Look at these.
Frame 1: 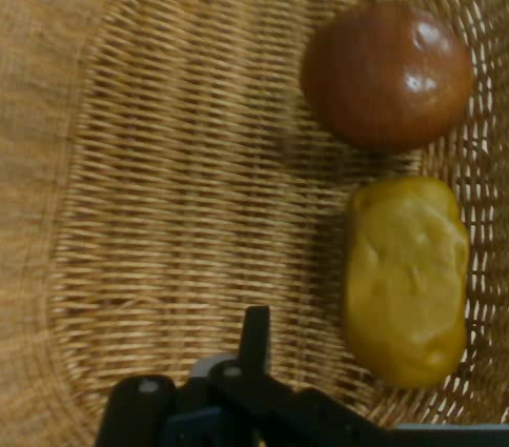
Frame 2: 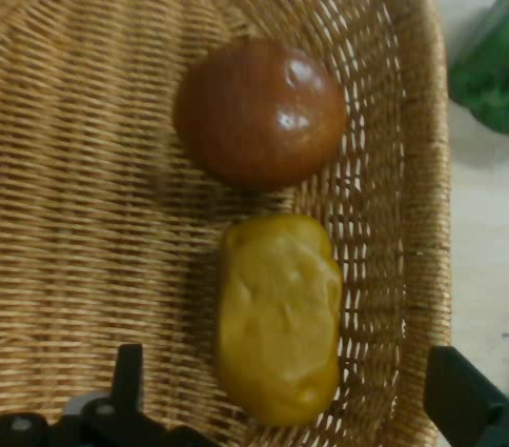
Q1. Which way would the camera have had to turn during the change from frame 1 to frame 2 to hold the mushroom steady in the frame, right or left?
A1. Left.

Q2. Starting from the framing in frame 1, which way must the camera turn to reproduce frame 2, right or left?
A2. Right.

